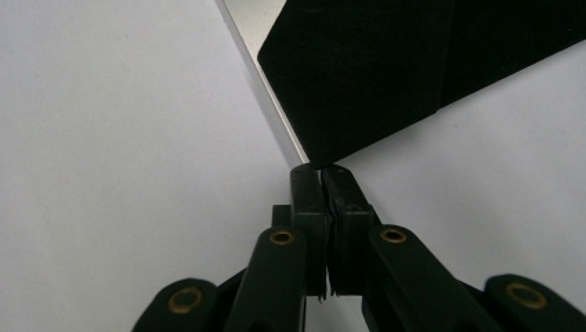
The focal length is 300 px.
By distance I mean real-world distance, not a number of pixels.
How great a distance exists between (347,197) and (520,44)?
0.319 ft

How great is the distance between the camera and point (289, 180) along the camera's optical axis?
0.10 meters

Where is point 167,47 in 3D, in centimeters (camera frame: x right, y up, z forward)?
(-5.1, 4.8, 12.3)

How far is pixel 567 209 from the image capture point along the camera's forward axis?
10.9 centimetres

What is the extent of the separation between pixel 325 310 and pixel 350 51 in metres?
0.10

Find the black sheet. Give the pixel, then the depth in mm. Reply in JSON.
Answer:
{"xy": [386, 68], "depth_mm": 114}

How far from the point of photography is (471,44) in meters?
0.12

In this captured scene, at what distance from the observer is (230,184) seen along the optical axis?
0.375ft

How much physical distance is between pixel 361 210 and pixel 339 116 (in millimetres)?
33

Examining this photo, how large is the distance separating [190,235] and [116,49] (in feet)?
0.27

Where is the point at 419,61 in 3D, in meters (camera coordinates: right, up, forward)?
(0.048, 0.040, 0.114)

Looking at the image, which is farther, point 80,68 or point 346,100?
point 80,68

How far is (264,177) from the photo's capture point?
11.4 centimetres

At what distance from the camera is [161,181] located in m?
0.12

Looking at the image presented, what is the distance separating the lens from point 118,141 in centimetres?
11.8

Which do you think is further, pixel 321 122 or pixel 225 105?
pixel 225 105

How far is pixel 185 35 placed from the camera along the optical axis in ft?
0.40

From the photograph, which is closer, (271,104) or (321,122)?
(321,122)
